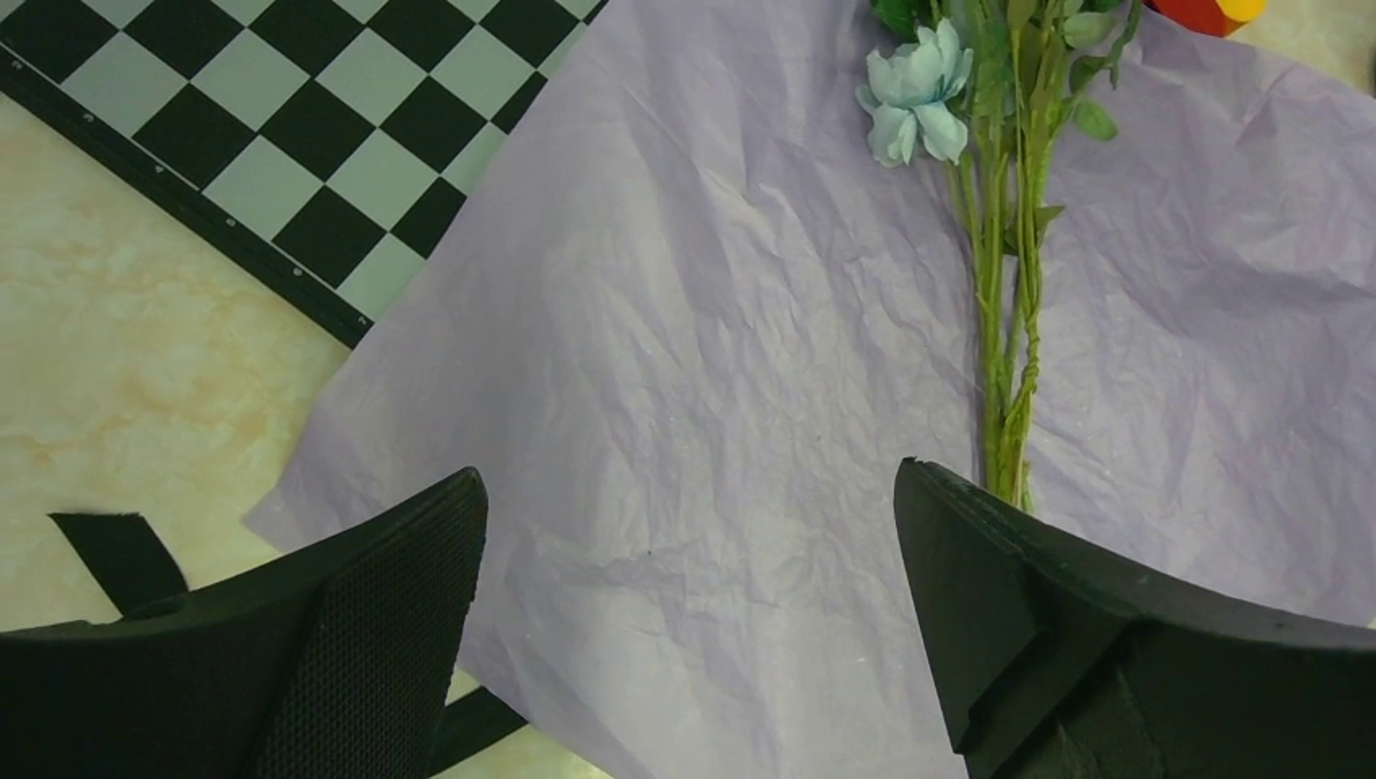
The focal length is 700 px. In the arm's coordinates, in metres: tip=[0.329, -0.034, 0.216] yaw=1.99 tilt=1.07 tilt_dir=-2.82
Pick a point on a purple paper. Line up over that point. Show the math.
Purple paper: at (670, 341)
Where the gripper would land: (627, 504)
Offset right in the picture ≈ 0.018 m
Offset up in the picture ≈ 0.076 m
Picture right, in the arm's axes = (cos(yaw), sin(yaw)) = (cos(1.99), sin(1.99)) = (-0.407, 0.913)
Picture up, in the arm's axes = (-sin(yaw), cos(yaw)) = (-0.913, -0.407)
Move = offset right × picture right + offset up × picture up = 0.018 × (-0.407, 0.913) + 0.076 × (-0.913, -0.407) = (-0.077, -0.014) m
New position = tip + move = (0.329, -0.034) + (-0.077, -0.014) = (0.252, -0.048) m
Distance to move = √((-0.077)² + (-0.014)²) = 0.078 m
Lined up already (within 0.02 m)? 0.078 ≥ 0.02, so no
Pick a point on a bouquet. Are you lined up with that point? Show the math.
Bouquet: at (977, 93)
Where the gripper would land: (627, 504)
Offset right in the picture ≈ 0.172 m
Offset up in the picture ≈ 0.211 m
Picture right, in the arm's axes = (cos(yaw), sin(yaw)) = (cos(1.99), sin(1.99)) = (-0.407, 0.913)
Picture up, in the arm's axes = (-sin(yaw), cos(yaw)) = (-0.913, -0.407)
Move = offset right × picture right + offset up × picture up = 0.172 × (-0.407, 0.913) + 0.211 × (-0.913, -0.407) = (-0.263, 0.071) m
New position = tip + move = (0.329, -0.034) + (-0.263, 0.071) = (0.066, 0.037) m
Distance to move = √((-0.263)² + 0.071²) = 0.272 m
Lined up (within 0.02 m)? 0.272 ≥ 0.02, so no
